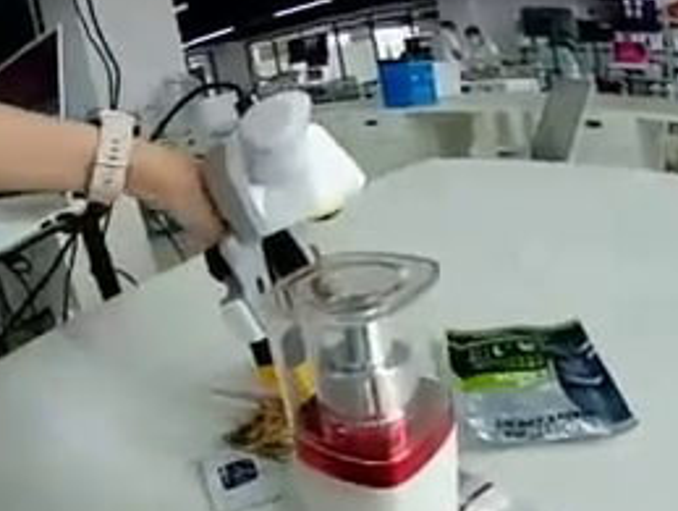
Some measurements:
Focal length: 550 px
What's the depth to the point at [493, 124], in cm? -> 287.1 cm.
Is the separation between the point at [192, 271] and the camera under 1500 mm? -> Yes.
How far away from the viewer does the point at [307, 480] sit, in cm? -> 14.2 cm.
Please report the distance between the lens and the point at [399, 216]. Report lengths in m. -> 0.819 m.
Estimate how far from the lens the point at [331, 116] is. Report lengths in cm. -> 293.6 cm.
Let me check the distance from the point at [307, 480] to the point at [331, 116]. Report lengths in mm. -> 2912 mm.
